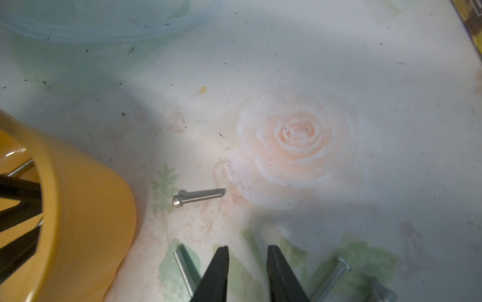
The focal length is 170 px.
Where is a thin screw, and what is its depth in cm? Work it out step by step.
Location: (184, 197)
Endpoints: (172, 200), (223, 188)
Apparent span = sqrt((223 - 172)^2 + (200 - 188)^2) = 52 px
Real span ≈ 4.0 cm
Distance = focal length * real span / apparent span = 170 * 4.0 / 52 = 13.1 cm
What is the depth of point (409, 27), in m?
0.147
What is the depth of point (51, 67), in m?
0.170
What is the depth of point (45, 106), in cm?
16.0
